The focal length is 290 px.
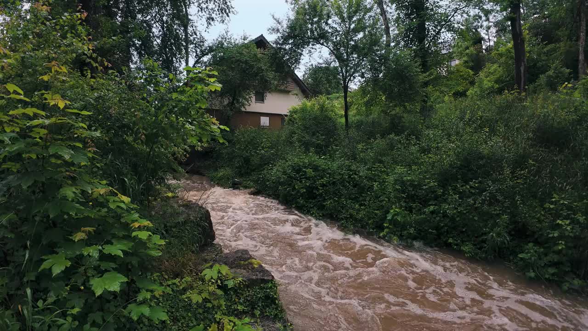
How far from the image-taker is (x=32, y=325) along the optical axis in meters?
1.96

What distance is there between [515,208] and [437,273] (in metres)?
2.35

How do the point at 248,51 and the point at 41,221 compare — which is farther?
the point at 248,51

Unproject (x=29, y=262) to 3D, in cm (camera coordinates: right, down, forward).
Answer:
(-196, 72, 217)

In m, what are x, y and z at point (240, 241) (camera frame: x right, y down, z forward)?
(-1.26, 1.80, 6.96)

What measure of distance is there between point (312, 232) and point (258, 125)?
1425 centimetres

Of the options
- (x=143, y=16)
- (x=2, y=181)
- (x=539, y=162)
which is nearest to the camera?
(x=2, y=181)

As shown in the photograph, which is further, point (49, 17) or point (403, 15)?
point (403, 15)

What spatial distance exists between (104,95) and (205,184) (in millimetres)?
10379

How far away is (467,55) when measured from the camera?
1144 inches

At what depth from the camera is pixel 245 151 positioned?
48.1ft

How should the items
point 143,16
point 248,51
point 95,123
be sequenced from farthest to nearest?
point 248,51 > point 143,16 > point 95,123

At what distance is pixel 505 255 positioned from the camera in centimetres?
609

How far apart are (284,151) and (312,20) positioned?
21.1 ft

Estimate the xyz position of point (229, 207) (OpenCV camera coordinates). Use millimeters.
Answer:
(-2174, 1416, 9852)

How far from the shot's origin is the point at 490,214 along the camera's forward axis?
6395 millimetres

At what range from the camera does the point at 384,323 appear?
4.17 meters

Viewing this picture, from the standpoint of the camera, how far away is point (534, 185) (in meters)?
6.53

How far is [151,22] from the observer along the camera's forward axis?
1510 centimetres

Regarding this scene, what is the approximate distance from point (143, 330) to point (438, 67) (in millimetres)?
16944

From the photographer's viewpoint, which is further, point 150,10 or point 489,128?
point 150,10

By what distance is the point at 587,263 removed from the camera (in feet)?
17.0

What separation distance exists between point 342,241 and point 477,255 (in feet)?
9.41
